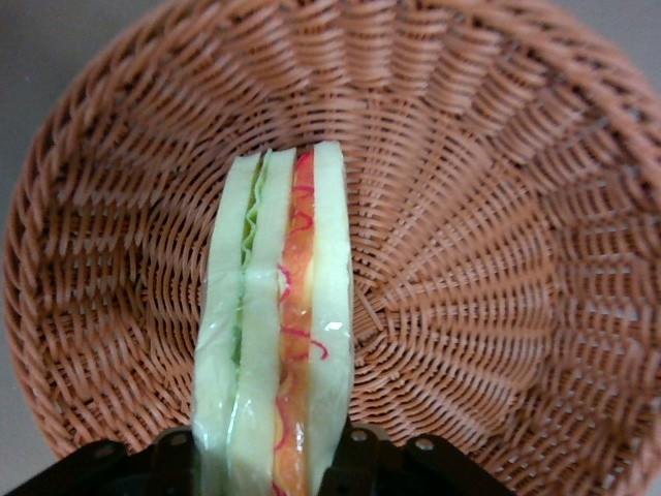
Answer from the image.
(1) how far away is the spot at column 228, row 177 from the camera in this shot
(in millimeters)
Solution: 166 millimeters
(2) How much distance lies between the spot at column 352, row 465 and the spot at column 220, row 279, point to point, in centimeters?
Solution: 7.3 centimeters
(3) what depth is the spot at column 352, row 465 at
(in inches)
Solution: 4.0 inches
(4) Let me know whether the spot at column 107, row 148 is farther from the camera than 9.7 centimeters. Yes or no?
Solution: yes
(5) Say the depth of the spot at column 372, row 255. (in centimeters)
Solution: 20.2 centimeters
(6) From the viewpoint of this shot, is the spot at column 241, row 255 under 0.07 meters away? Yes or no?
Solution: no
